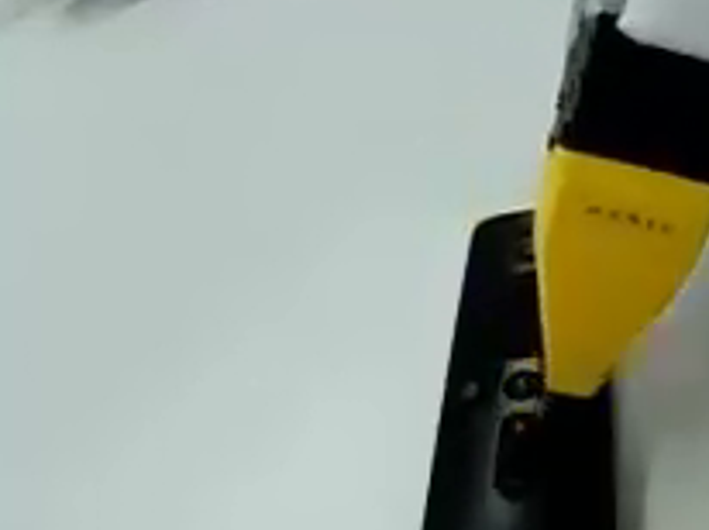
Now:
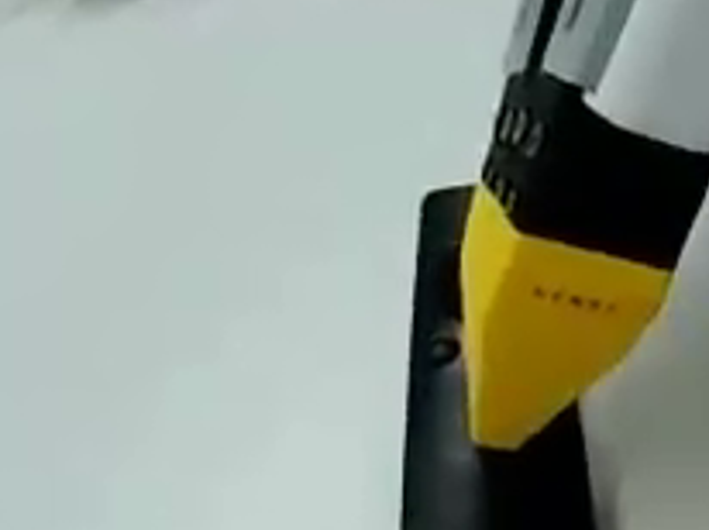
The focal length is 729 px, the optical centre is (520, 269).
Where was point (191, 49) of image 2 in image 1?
[181, 60]
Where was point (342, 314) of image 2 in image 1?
[337, 321]
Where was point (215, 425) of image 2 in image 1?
[213, 432]
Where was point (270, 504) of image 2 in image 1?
[270, 509]
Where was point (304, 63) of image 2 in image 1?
[294, 72]
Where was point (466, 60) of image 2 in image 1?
[455, 67]
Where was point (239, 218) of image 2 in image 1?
[233, 227]
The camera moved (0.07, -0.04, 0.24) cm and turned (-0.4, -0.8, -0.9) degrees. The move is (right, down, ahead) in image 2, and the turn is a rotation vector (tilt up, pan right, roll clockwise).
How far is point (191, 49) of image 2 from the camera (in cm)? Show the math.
In image 1: (181, 60)
Lens distortion: too large to triangulate
Depth ≈ 34.8 cm
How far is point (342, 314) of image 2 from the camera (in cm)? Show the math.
In image 1: (337, 321)
Lens distortion: small
With the camera's turn undone = (337, 321) rotated by (0.4, 0.8, 0.9) degrees = (347, 313)
Disparity in x = 347 - 342 = 5 px, too small to triangulate
Depth ≈ 19.4 cm
